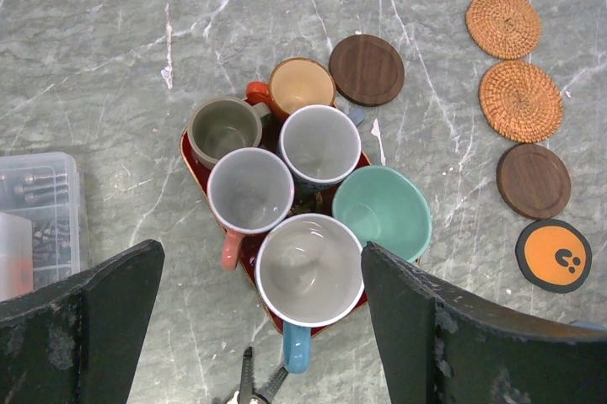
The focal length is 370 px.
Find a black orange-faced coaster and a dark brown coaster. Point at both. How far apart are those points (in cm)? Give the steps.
Black orange-faced coaster: pixel (552, 244), depth ≈ 40.7 cm
Dark brown coaster: pixel (366, 66), depth ≈ 41.8 cm
Difference across the image ≈ 29.2 cm
Depth difference = 41.8 - 40.7 = 1.1 cm
Total distance = sqrt(difference across the image^2 + depth difference^2) = sqrt(29.2^2 + 1.1^2) = 29.2 cm
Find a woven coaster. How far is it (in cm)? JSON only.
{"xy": [520, 97], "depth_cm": 43.7}
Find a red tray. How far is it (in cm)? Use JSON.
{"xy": [319, 204], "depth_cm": 37.8}
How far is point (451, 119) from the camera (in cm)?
42.5
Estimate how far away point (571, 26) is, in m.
0.473
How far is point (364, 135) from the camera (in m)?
0.408
